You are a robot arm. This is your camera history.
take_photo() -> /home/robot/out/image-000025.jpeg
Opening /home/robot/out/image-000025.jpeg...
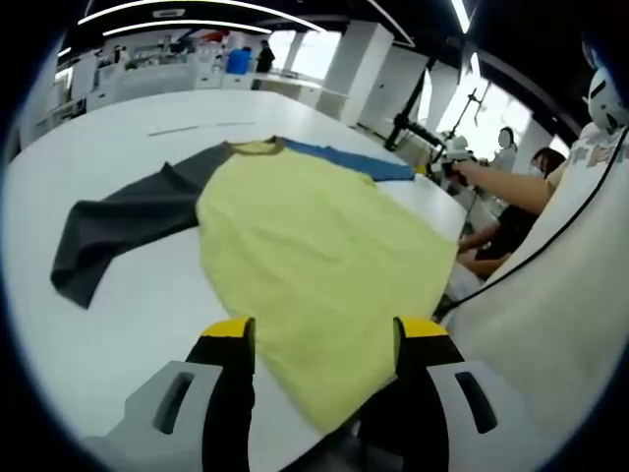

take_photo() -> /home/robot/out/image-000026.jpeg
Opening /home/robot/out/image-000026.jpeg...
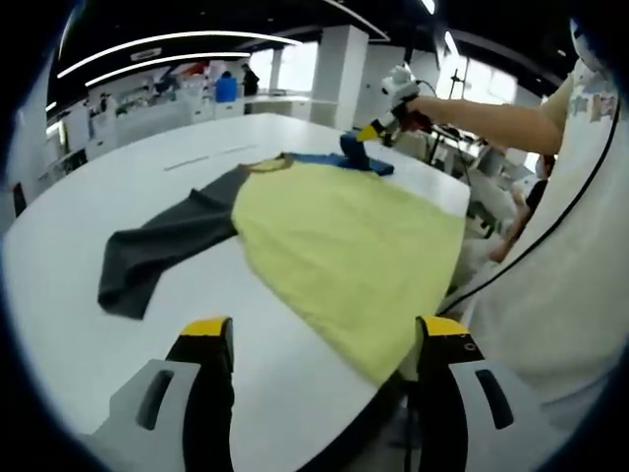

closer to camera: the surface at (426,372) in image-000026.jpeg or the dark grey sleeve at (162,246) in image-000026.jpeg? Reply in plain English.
In the depth comparison of the surface at (426,372) in image-000026.jpeg and the dark grey sleeve at (162,246) in image-000026.jpeg, the closer one is the surface at (426,372) in image-000026.jpeg.
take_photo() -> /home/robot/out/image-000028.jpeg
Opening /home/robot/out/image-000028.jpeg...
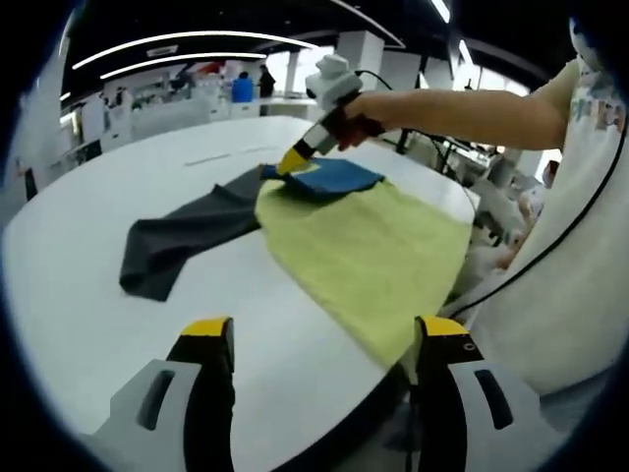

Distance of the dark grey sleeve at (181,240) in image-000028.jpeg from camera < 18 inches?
Yes
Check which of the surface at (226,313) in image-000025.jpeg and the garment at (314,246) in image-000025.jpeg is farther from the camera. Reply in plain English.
Measured from the camera, the farther of the surface at (226,313) in image-000025.jpeg and the garment at (314,246) in image-000025.jpeg is the garment at (314,246) in image-000025.jpeg.
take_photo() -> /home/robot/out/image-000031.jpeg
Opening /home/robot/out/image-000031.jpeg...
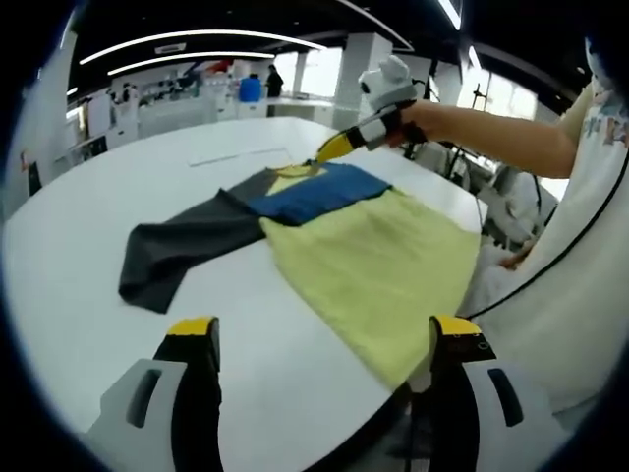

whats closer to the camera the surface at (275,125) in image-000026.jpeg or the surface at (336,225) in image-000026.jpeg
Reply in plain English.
From the camera's viewpoint, the closer of the surface at (275,125) in image-000026.jpeg and the surface at (336,225) in image-000026.jpeg is the surface at (336,225) in image-000026.jpeg.
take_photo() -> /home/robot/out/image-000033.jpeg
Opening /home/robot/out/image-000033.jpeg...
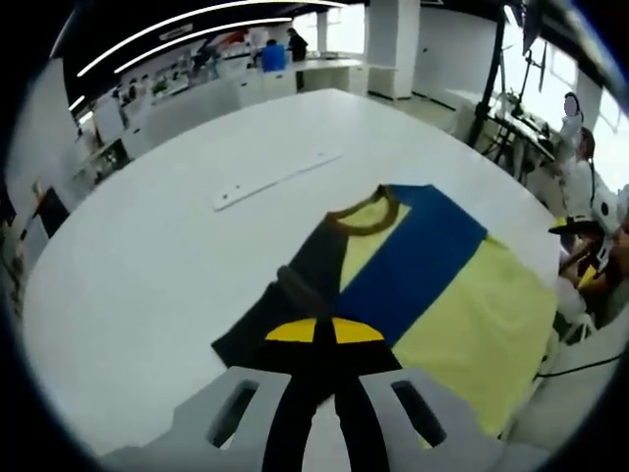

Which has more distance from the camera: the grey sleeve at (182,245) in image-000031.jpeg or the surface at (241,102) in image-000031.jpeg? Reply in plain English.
Of the surface at (241,102) in image-000031.jpeg and the grey sleeve at (182,245) in image-000031.jpeg, the more remote from the camera is the surface at (241,102) in image-000031.jpeg.
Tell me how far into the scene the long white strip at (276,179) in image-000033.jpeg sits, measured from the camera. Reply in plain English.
The depth of the long white strip at (276,179) in image-000033.jpeg is 16.0 inches.
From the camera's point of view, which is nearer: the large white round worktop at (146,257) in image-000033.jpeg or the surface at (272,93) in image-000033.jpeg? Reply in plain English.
Comparing how far the large white round worktop at (146,257) in image-000033.jpeg and the surface at (272,93) in image-000033.jpeg are from the camera, the nearer is the large white round worktop at (146,257) in image-000033.jpeg.
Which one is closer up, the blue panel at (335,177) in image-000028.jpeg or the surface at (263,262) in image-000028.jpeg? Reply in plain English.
Of the blue panel at (335,177) in image-000028.jpeg and the surface at (263,262) in image-000028.jpeg, the one in front from the camera's view is the surface at (263,262) in image-000028.jpeg.
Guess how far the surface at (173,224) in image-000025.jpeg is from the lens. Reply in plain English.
The distance from the camera to the surface at (173,224) in image-000025.jpeg is 7.2 inches.
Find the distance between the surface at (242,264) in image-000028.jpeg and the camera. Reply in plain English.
The surface at (242,264) in image-000028.jpeg sits 9.0 inches from the camera.
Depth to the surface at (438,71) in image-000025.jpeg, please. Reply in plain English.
The image puts the surface at (438,71) in image-000025.jpeg at a depth of 114.6 inches.
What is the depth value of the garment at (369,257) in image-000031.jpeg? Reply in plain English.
Seen from the camera, the garment at (369,257) in image-000031.jpeg lies at a depth of 10.7 inches.
